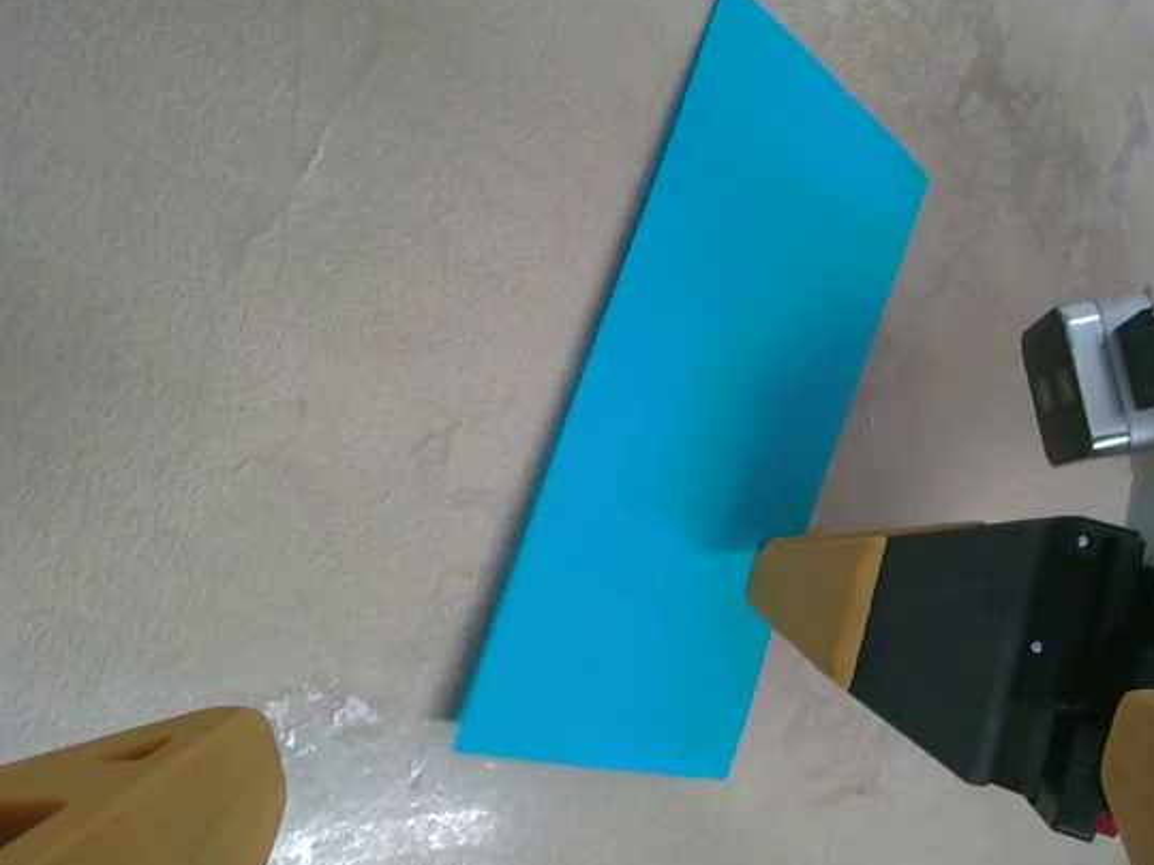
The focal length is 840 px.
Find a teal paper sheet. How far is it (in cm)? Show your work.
Position in the image: (621, 660)
Edge pixels: (587, 764), (824, 69)
Span in the image = √((824 − 587)² + (764 − 69)²) = 734 px
Actual span ≈ 19.9 cm
Distance = focal length × actual span / span in the image = 840 × 19.9 / 734 = 22.8 cm
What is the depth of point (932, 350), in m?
0.29
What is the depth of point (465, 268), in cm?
17.2
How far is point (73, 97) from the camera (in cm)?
12.6
